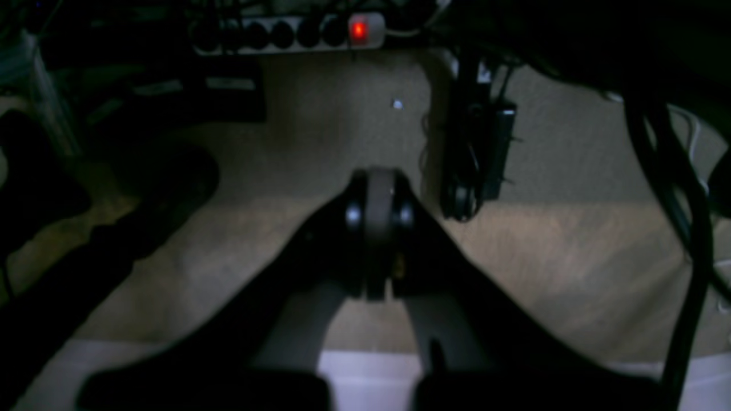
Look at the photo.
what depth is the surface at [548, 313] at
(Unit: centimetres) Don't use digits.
Eighty-five centimetres

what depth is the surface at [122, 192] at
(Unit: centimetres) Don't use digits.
Seventy-four centimetres

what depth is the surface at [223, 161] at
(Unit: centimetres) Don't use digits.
Sixty-eight centimetres

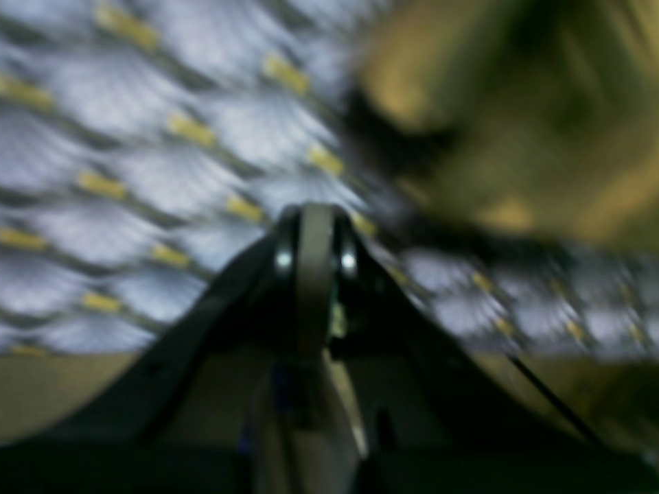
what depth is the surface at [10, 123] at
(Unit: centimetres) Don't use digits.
Eight centimetres

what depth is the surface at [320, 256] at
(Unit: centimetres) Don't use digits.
Ten centimetres

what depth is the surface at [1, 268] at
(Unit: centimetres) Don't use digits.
Ten centimetres

